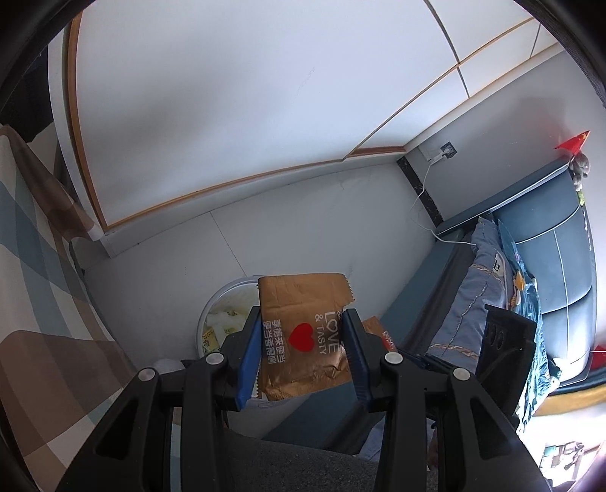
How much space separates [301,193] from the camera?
2.648 feet

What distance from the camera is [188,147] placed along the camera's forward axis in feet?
1.02

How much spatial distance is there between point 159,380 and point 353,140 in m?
0.77

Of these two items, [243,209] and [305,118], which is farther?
[243,209]

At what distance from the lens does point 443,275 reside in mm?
709

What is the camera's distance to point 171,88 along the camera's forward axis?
18.4 cm

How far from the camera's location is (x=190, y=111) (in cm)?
24.0

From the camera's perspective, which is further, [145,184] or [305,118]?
[305,118]

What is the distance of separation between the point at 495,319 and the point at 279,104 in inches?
16.82

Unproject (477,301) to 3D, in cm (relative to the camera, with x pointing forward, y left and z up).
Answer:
(44.4, -42.6, -10.6)

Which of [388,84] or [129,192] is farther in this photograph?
[388,84]

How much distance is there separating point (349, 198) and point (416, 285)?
446mm

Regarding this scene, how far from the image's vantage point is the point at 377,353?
82mm

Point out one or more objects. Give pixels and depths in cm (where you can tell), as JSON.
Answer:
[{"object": "brown snack wrapper", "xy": [303, 333], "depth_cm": 11.0}, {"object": "checked blanket", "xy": [34, 303]}, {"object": "blue bed", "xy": [549, 265]}, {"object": "wall socket", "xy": [447, 150], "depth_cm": 108.7}]

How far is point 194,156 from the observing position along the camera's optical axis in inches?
13.49

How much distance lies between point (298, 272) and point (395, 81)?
23.33 inches

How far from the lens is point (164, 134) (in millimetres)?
249

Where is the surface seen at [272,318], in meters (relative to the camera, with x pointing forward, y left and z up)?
(0.110, 0.014, -0.029)
